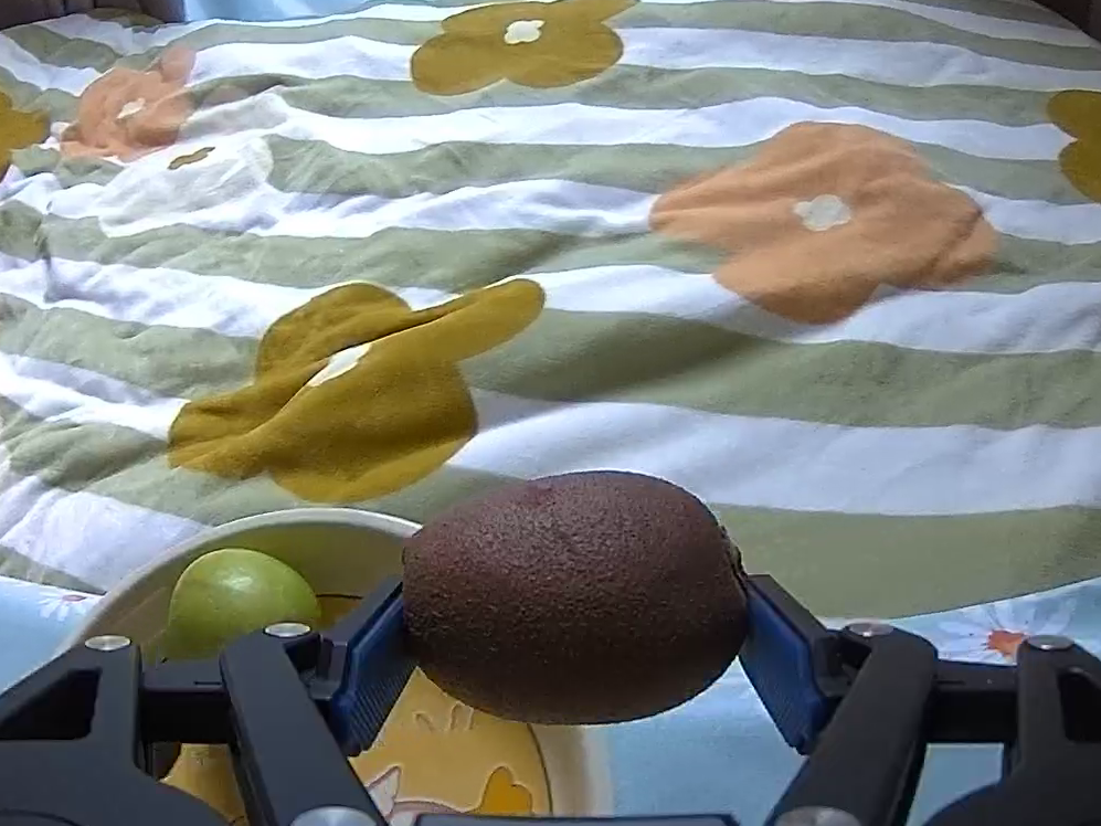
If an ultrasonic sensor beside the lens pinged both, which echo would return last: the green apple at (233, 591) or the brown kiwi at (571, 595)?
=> the green apple
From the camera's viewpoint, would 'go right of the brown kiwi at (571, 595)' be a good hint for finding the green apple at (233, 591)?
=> no
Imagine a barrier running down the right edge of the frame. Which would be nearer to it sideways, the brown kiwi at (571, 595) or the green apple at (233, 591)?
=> the brown kiwi
